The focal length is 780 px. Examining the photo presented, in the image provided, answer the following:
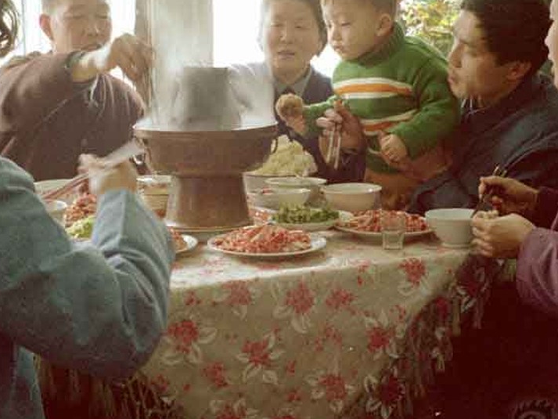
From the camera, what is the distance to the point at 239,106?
2.11 m

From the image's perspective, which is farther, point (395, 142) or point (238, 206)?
point (395, 142)

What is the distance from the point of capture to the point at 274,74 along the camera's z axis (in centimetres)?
322

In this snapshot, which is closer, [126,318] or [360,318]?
[126,318]

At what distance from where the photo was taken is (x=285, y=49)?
3.17 metres

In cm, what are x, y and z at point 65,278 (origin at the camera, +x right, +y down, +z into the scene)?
(-27, 9, 96)

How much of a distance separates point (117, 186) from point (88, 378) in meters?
0.53

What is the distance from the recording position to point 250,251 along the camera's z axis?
1758 millimetres

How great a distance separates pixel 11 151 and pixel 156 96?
107 cm

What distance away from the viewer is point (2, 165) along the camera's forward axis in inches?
39.1

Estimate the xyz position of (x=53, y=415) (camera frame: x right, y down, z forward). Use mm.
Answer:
(-483, 441, 1650)

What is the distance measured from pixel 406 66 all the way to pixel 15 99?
1.37 metres

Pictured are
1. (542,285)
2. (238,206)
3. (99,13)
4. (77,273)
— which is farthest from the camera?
(99,13)

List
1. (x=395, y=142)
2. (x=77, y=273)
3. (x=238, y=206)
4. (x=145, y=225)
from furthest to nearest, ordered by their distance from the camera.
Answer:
(x=395, y=142) > (x=238, y=206) > (x=145, y=225) > (x=77, y=273)

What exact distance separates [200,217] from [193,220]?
2cm

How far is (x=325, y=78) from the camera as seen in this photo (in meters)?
3.31

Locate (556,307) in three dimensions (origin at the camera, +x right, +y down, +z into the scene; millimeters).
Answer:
(552, 194, 1557)

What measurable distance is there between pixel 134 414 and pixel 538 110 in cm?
133

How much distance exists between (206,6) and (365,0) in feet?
9.50

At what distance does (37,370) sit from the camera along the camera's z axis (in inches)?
61.5

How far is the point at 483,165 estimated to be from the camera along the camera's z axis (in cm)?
223

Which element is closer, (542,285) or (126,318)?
(126,318)

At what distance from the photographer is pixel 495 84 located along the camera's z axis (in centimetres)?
223
